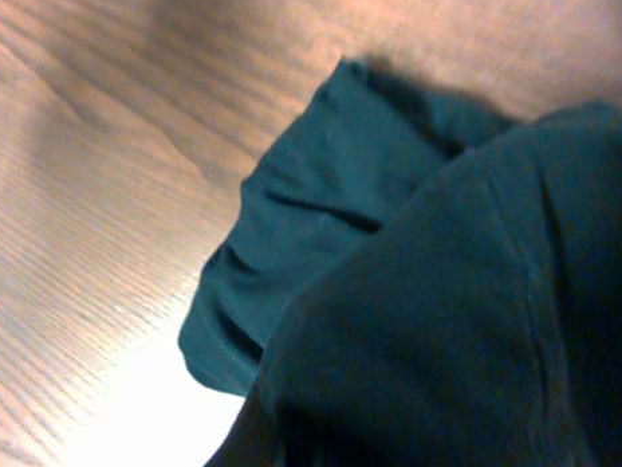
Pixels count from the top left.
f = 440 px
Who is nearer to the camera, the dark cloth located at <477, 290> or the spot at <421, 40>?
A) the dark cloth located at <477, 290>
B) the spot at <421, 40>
A) the dark cloth located at <477, 290>
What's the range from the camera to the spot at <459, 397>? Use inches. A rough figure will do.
6 inches
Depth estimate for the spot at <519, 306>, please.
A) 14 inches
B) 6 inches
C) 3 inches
B) 6 inches
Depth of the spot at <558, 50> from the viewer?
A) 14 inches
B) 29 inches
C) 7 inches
C) 7 inches
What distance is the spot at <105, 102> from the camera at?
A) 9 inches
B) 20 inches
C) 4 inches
A) 9 inches
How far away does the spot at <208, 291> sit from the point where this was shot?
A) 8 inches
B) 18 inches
A) 8 inches
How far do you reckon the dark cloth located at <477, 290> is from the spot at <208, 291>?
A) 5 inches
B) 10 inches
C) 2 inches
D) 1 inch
A) 5 inches
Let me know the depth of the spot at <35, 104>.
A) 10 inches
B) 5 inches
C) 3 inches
A) 10 inches
